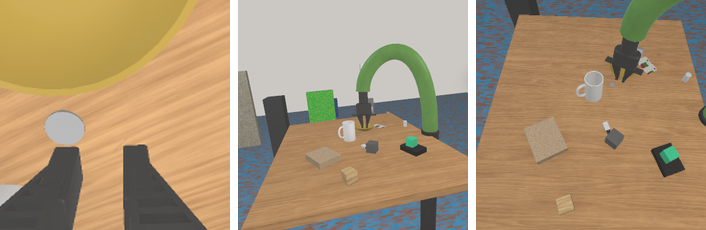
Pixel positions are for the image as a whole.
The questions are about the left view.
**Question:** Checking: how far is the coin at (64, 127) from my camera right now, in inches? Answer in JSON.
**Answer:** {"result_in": 5.5}

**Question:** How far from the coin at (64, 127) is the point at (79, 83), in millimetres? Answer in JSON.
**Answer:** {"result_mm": 42}

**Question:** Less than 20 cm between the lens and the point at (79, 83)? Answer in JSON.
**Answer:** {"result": true}

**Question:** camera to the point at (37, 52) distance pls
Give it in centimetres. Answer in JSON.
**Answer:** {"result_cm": 11.0}

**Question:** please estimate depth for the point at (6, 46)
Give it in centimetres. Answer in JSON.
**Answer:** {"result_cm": 10.9}

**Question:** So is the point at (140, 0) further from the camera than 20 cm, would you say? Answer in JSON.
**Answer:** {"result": false}

